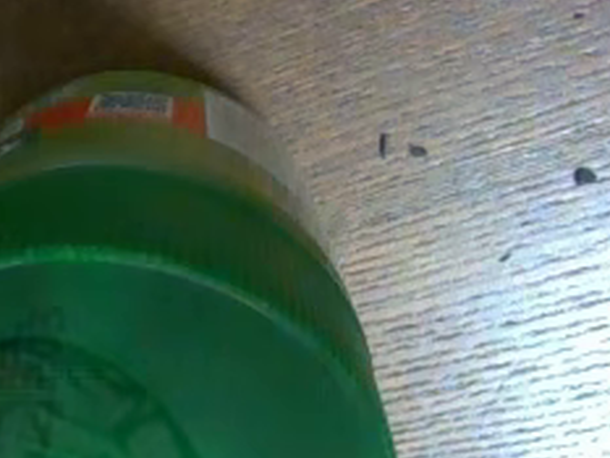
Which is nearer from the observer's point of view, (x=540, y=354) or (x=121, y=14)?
(x=121, y=14)

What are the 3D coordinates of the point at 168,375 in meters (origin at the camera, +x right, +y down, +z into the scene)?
(-0.014, 0.015, 0.084)

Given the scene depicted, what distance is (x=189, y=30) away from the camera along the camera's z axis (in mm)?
154

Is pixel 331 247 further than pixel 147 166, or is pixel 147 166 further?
pixel 331 247

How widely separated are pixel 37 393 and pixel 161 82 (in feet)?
0.237

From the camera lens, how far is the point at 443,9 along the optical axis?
0.159 metres

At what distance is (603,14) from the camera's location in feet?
0.534

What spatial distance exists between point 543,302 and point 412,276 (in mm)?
26

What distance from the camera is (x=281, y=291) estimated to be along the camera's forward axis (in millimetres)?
87

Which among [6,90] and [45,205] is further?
[6,90]

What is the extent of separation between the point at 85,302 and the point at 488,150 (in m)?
0.106

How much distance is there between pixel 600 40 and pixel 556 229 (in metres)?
0.035

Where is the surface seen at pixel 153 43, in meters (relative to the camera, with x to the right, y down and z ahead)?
(-0.028, -0.034, 0.154)

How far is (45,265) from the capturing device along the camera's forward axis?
79 mm

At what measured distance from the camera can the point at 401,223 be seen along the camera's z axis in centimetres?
17.3

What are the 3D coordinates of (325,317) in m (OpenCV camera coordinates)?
(0.002, 0.009, 0.090)

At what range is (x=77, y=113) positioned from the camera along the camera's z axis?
121 millimetres

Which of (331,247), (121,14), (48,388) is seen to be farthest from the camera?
(331,247)

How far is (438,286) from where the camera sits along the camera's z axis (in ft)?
0.585

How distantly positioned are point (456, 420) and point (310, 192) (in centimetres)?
6.1

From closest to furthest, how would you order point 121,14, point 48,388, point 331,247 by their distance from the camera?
1. point 48,388
2. point 121,14
3. point 331,247

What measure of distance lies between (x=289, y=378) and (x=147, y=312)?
16mm

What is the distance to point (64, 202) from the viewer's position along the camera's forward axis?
3.42 inches
